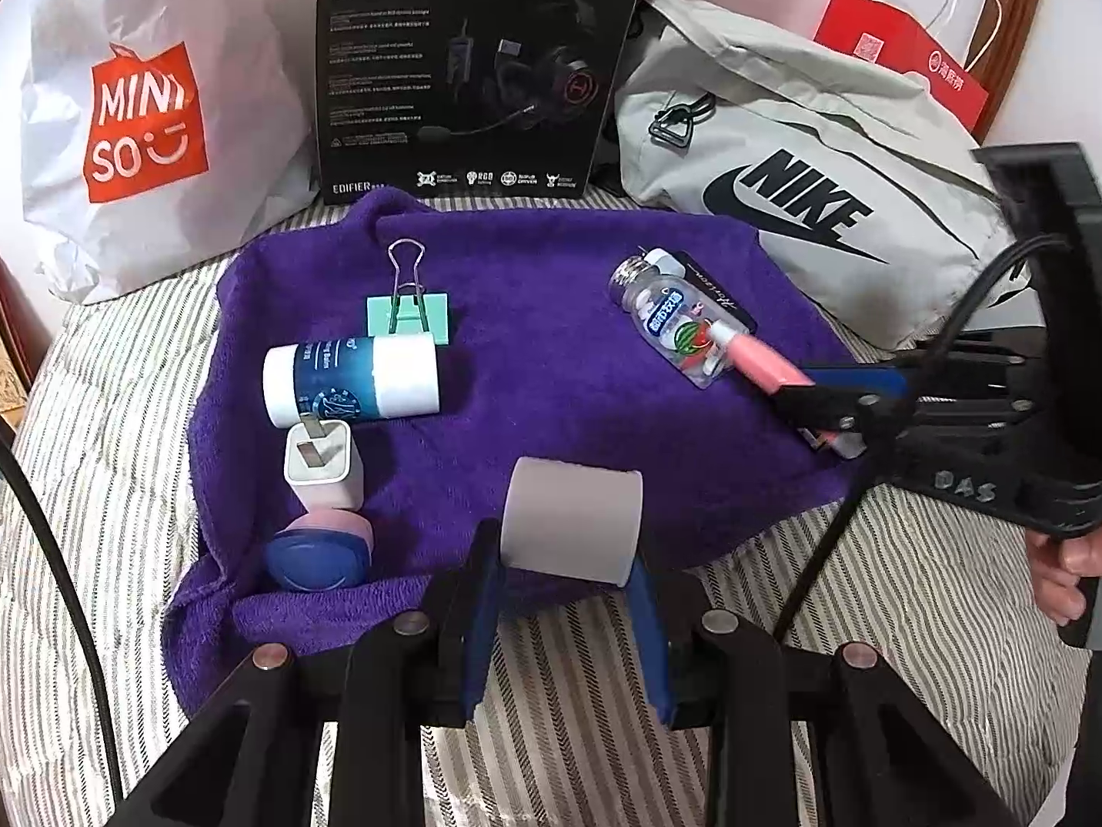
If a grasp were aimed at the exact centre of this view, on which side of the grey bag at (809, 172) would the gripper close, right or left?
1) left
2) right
1) left
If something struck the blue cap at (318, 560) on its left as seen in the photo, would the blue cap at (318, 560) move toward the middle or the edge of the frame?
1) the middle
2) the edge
1) the middle
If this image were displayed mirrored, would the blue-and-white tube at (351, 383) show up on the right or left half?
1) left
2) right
2) right
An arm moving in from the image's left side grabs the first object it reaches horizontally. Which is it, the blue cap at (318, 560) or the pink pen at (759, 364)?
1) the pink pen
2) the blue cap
2) the blue cap
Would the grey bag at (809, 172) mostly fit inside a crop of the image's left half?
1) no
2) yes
1) no
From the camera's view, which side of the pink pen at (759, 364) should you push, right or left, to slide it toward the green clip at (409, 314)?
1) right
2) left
1) right
